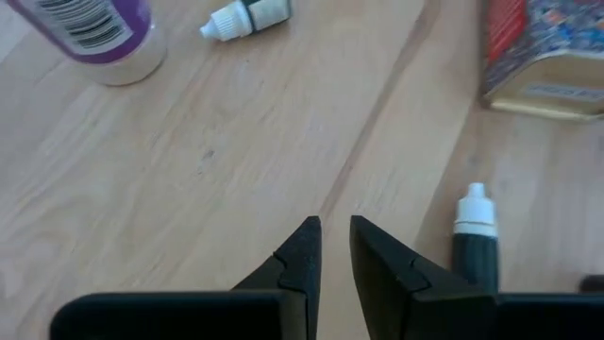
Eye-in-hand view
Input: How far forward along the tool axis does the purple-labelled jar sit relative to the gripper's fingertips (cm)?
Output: Roughly 4.2 centimetres.
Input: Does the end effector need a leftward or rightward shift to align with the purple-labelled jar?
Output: Left, I think.
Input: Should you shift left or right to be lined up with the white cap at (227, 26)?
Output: Hmm, left.
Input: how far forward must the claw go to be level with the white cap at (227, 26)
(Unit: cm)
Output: 7.7 centimetres along the approach axis.
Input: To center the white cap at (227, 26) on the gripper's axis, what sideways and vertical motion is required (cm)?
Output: You'd move 5.0 centimetres to the left and 7.3 centimetres up.
